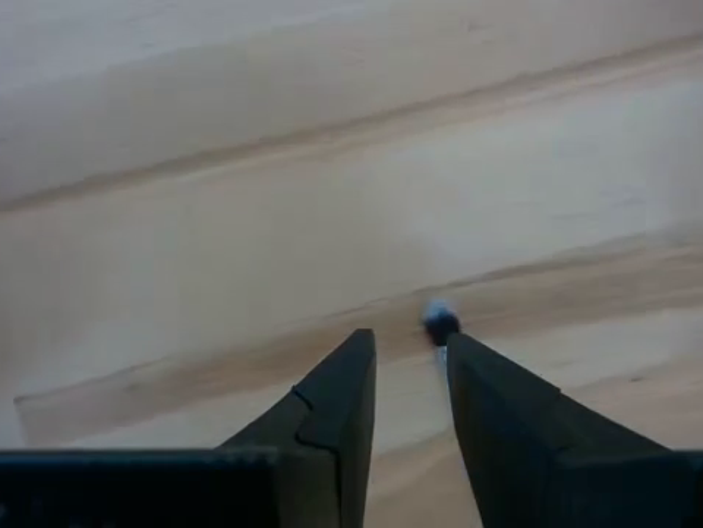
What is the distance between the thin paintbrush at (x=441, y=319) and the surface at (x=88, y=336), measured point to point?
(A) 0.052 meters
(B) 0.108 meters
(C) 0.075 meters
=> B
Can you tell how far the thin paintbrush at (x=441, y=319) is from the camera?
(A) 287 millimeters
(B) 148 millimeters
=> B
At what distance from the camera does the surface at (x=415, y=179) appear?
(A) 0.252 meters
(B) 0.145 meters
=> B
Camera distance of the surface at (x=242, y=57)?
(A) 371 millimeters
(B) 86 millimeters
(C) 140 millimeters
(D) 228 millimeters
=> C
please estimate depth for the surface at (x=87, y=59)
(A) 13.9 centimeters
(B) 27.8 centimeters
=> A
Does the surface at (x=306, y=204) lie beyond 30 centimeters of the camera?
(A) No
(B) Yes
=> A
